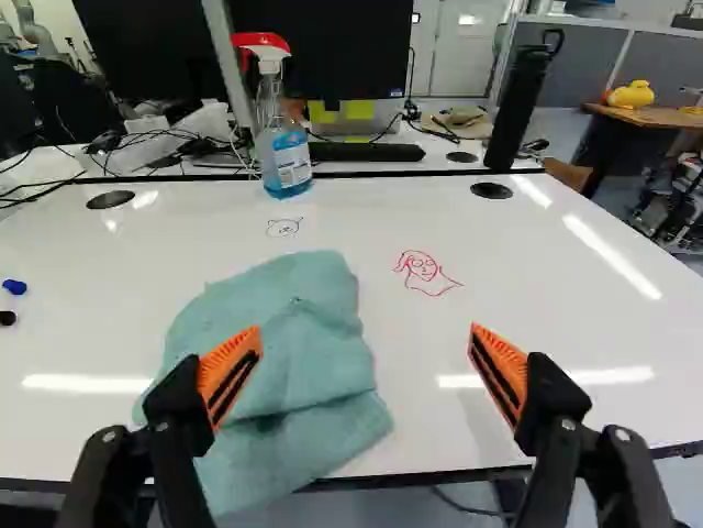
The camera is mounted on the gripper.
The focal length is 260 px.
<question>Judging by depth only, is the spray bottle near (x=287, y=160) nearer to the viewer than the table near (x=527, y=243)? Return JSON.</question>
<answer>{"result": false}</answer>
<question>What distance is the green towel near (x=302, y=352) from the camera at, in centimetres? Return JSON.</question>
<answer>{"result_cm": 23.6}</answer>
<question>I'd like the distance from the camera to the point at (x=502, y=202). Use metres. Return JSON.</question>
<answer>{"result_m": 0.540}</answer>
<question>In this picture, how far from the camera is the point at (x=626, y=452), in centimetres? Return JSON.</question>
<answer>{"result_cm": 9.1}</answer>
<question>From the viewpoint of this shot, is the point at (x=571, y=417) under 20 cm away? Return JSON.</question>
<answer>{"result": true}</answer>
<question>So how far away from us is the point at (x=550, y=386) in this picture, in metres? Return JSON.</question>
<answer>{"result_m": 0.113}</answer>
